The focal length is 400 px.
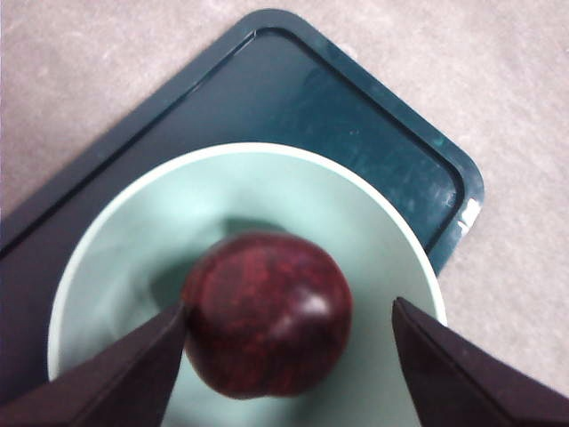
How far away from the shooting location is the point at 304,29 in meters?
0.23

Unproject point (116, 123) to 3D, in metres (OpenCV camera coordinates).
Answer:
(-0.084, -0.044, 0.196)

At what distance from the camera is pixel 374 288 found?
157mm

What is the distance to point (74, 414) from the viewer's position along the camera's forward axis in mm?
70

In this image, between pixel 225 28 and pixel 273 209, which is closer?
pixel 273 209

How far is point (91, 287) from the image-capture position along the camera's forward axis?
0.422ft

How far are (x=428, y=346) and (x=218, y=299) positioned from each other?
6.0cm

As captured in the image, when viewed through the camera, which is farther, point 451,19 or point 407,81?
point 451,19

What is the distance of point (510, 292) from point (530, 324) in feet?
0.06

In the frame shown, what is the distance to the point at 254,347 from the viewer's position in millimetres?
117

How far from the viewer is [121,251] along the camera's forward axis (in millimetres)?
141

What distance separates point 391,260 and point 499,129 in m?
0.14

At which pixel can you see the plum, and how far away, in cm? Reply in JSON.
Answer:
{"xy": [266, 312], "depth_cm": 11.9}

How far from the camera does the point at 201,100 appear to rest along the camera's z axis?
20.7 centimetres

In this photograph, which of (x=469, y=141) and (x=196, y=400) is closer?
(x=196, y=400)

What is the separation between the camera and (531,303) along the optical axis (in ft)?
0.69

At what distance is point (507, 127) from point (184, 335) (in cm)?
22.0

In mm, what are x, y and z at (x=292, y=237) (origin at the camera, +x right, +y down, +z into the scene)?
(0, 8, 143)
